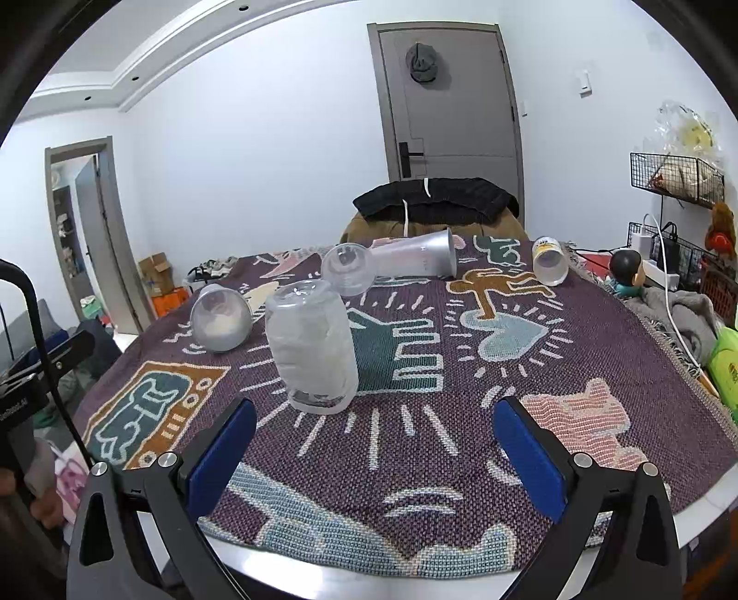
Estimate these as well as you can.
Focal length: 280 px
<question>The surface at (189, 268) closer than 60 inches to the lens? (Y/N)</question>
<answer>N</answer>
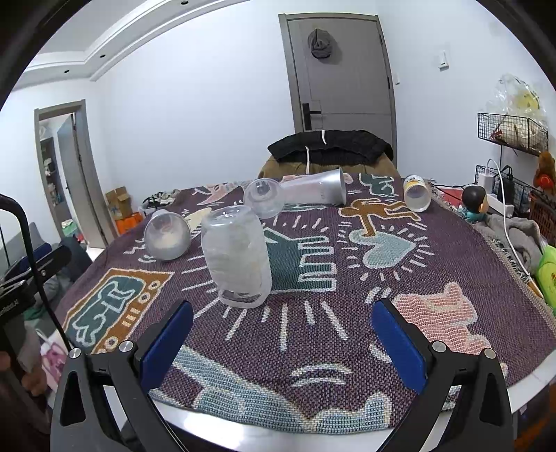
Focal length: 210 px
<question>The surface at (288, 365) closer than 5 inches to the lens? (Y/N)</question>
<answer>N</answer>
